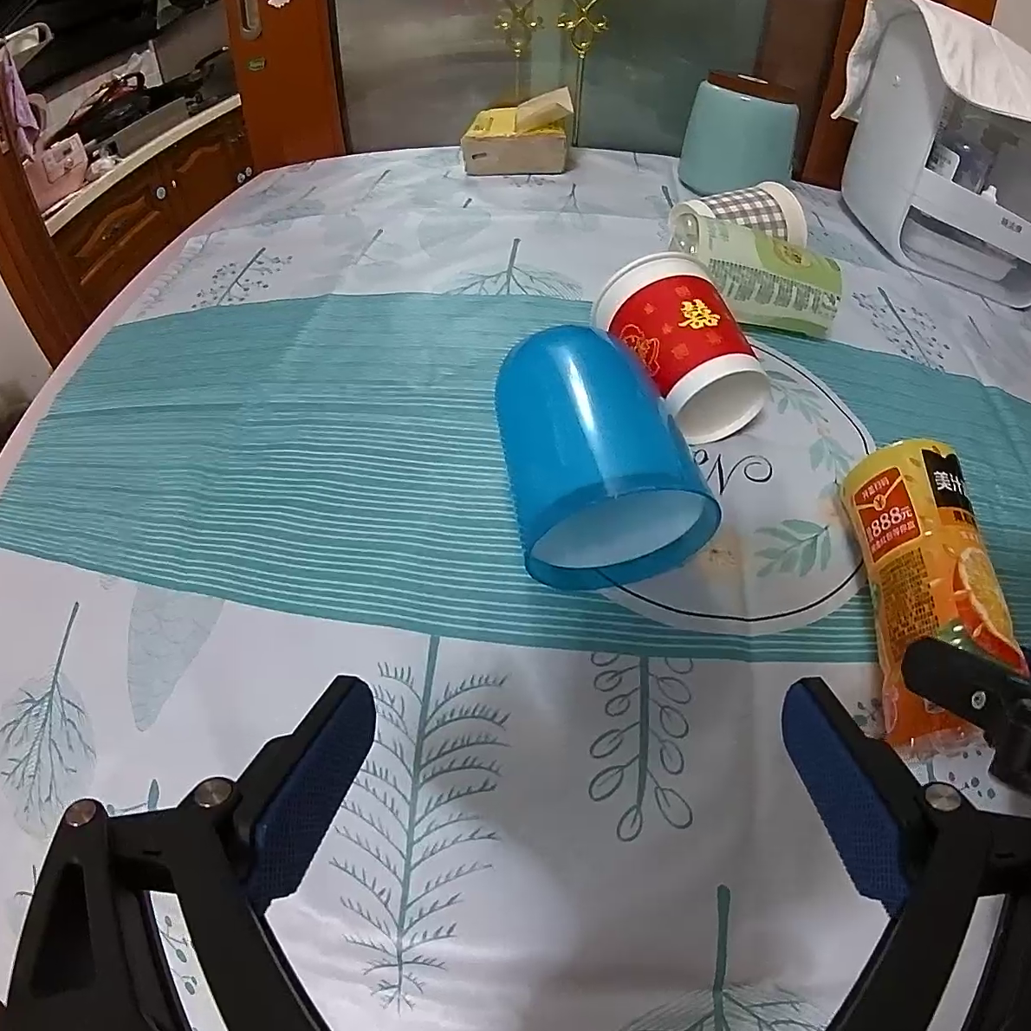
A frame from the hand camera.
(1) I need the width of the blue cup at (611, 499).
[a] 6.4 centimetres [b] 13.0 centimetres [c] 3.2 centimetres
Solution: [a] 6.4 centimetres
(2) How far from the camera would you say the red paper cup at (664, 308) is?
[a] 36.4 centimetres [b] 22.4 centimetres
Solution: [b] 22.4 centimetres
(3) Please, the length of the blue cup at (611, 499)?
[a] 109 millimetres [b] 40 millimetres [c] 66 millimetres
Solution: [a] 109 millimetres
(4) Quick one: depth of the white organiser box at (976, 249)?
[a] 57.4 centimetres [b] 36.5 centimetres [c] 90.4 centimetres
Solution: [b] 36.5 centimetres
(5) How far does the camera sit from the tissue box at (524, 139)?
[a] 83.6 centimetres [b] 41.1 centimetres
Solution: [b] 41.1 centimetres
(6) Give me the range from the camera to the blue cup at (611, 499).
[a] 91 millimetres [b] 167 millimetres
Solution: [b] 167 millimetres
